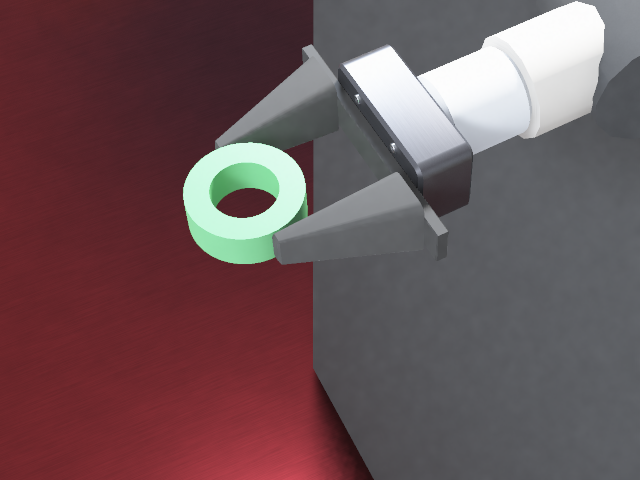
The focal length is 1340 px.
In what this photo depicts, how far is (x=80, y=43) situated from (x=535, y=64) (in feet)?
5.474

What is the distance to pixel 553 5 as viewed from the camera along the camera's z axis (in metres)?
0.662

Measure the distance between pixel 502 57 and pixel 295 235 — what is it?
13.4 centimetres

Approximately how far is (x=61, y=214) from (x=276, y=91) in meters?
1.408

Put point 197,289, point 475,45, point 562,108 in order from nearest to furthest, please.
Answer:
point 562,108, point 475,45, point 197,289

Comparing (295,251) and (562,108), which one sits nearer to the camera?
(295,251)

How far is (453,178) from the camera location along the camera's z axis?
0.605 metres

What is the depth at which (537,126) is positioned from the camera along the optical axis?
0.635 meters

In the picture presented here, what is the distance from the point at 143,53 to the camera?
218.5 centimetres

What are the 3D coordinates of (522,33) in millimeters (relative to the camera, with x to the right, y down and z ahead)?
(96, -98, 632)

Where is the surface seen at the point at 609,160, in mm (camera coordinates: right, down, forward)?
(184, -51, 849)

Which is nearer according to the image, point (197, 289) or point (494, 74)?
point (494, 74)

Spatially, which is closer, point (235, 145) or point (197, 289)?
point (235, 145)

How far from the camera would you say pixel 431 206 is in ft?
2.012

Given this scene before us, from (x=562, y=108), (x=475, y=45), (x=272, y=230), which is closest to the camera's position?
(x=272, y=230)

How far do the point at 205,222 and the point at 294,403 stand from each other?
123.4cm

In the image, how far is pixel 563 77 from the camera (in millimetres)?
625

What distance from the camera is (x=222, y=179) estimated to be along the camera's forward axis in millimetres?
617

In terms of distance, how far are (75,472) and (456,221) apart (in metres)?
0.815

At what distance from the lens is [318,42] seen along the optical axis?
4.296 ft

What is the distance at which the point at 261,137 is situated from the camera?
24.73 inches

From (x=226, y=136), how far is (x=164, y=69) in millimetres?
1572

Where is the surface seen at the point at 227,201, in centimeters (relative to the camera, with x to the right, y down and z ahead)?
(-13.9, -5.8, 200.8)
